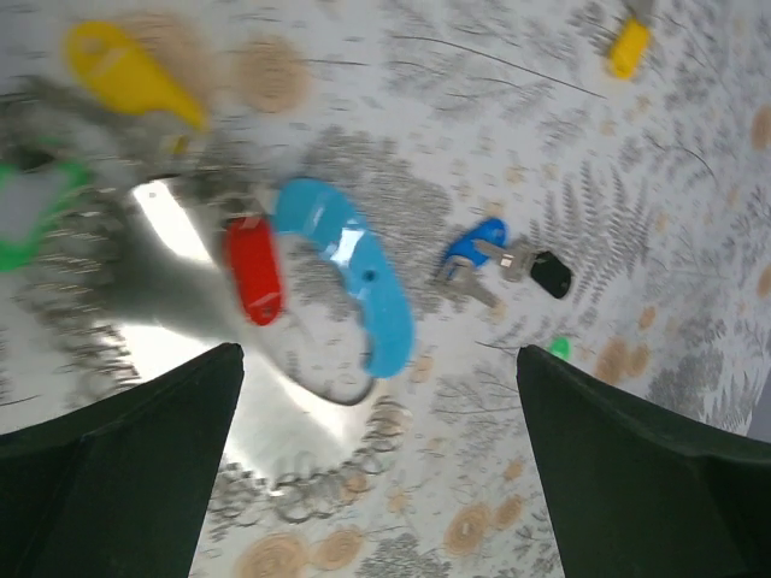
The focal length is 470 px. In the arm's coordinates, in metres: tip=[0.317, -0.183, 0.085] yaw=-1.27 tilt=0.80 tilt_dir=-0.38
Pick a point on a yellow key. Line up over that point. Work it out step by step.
Yellow key: pixel (111, 63)
Spot straight below the gripper: (286, 295)
Offset right in the image: about -0.057 m
Offset up in the image: about 0.090 m
Image right, in the arm's axes = (cos(yaw), sin(yaw)) = (cos(-1.27), sin(-1.27)) = (0.296, -0.955)
Image up, in the arm's axes = (-sin(yaw), cos(yaw)) = (0.955, 0.296)
Move = offset right * image right + offset up * image up = -0.057 * (0.296, -0.955) + 0.090 * (0.955, 0.296) = (0.069, 0.081) m
Target = tip + move = (0.317, -0.183) + (0.069, 0.081) = (0.386, -0.102) m
Length of the move = sqrt(0.069^2 + 0.081^2) = 0.106 m
Lined up before moving (within 0.02 m)? 0.106 >= 0.02, so no
